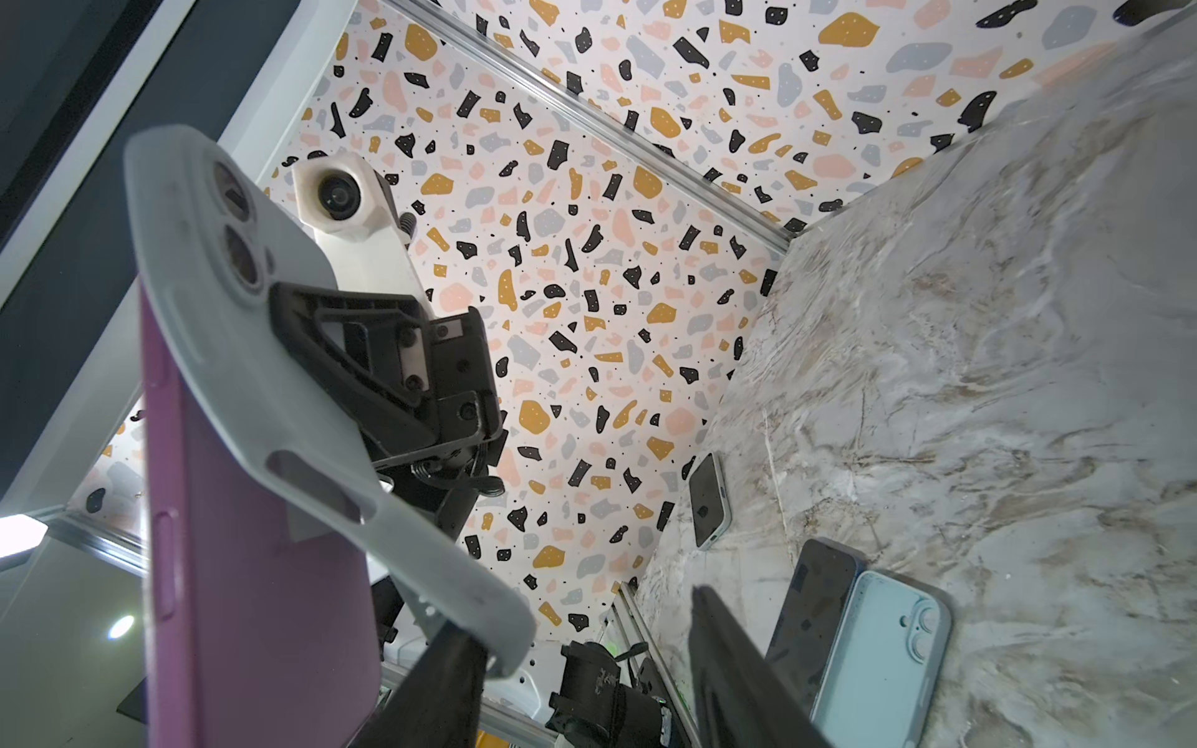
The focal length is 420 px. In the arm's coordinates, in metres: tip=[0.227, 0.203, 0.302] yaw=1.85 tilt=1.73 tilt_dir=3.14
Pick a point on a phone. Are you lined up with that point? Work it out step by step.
Phone: at (829, 567)
Where the gripper would land if it went straight down: (585, 609)
Offset right in the picture ~ -0.025 m, after correcting for the viewing angle (in raw pixels, the point is right of the landing spot)
Offset up in the picture ~ 0.270 m
Picture right, in the arm's axes = (cos(yaw), sin(yaw)) = (cos(1.85), sin(1.85)) = (-0.276, 0.961)
Picture up, in the arm's axes = (-sin(yaw), cos(yaw)) = (-0.961, -0.276)
Move = offset right * picture right + offset up * picture up = -0.025 * (-0.276, 0.961) + 0.270 * (-0.961, -0.276) = (-0.253, -0.099) m
New position = tip + move = (0.227, 0.203) + (-0.253, -0.099) = (-0.026, 0.104) m
Distance to move = sqrt((-0.253)**2 + (-0.099)**2) = 0.272 m
Lined up (within 0.02 m)? 0.272 >= 0.02, so no
